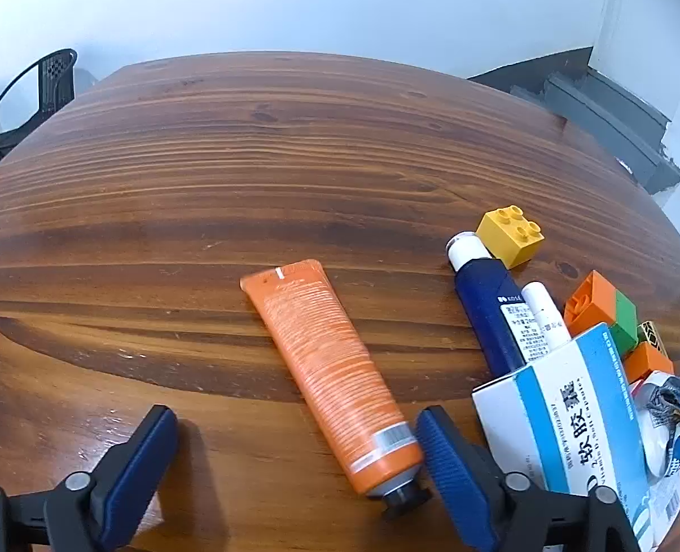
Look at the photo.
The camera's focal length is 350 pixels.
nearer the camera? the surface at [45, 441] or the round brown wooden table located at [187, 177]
the surface at [45, 441]
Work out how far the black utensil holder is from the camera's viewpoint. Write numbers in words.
not found
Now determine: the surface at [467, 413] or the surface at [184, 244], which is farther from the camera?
the surface at [184, 244]
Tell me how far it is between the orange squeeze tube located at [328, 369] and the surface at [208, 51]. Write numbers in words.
one hundred ninety-two centimetres
